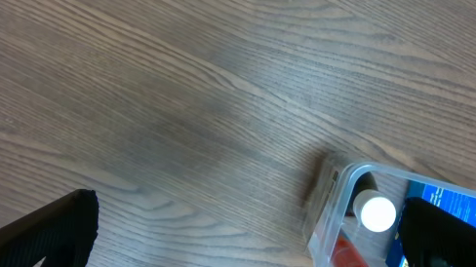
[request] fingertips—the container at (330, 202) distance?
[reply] Estimated at 21.7 cm.
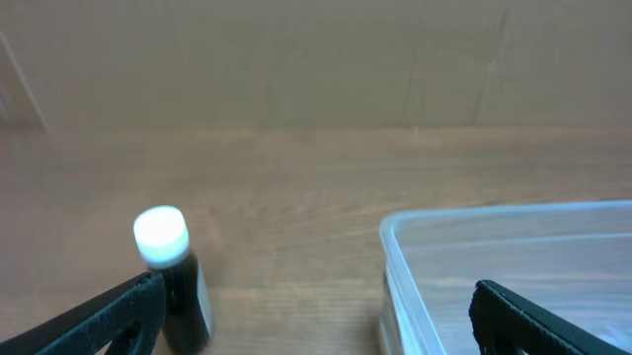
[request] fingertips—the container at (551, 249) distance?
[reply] Estimated at 27.6 cm.
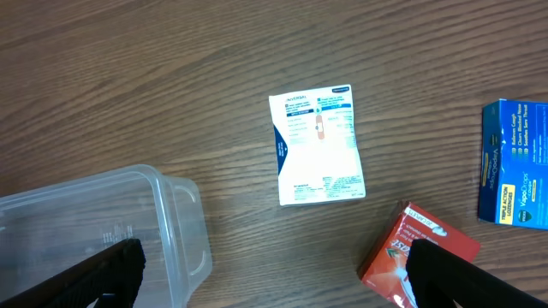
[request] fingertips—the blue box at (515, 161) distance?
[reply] Estimated at 26.4 cm.
